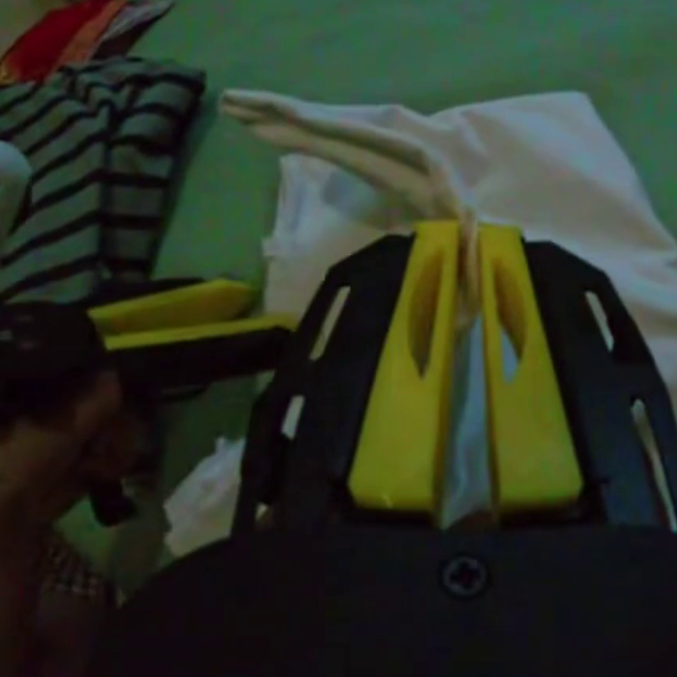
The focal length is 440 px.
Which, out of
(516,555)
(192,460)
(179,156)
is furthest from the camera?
(179,156)

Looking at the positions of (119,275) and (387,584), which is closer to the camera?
(387,584)

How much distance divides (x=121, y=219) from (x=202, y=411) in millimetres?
216

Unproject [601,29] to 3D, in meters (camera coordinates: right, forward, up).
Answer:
(0.249, 0.314, 0.308)

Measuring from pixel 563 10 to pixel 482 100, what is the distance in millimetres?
181

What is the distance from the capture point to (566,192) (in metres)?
0.269

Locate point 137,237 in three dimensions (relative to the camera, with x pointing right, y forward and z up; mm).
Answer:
(-216, 451, 95)

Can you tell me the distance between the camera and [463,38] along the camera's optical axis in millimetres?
378

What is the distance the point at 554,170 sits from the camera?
0.901ft

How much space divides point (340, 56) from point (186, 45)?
15.37 inches

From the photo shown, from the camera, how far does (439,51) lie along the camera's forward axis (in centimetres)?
38.3

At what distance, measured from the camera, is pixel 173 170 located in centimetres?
50.5

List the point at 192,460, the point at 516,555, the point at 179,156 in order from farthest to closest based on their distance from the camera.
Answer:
1. the point at 179,156
2. the point at 192,460
3. the point at 516,555

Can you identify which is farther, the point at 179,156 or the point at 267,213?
the point at 179,156

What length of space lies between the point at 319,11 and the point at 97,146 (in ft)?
1.164

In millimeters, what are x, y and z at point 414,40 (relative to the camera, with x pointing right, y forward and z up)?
(67, 410, 323)

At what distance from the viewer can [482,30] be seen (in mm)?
373

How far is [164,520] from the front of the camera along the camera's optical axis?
37.4 centimetres

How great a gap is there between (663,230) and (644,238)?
15 millimetres

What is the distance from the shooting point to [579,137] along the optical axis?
0.902 ft

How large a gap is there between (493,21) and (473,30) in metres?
0.028

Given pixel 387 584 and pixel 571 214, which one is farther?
pixel 571 214

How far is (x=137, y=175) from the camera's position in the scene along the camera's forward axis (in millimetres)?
442
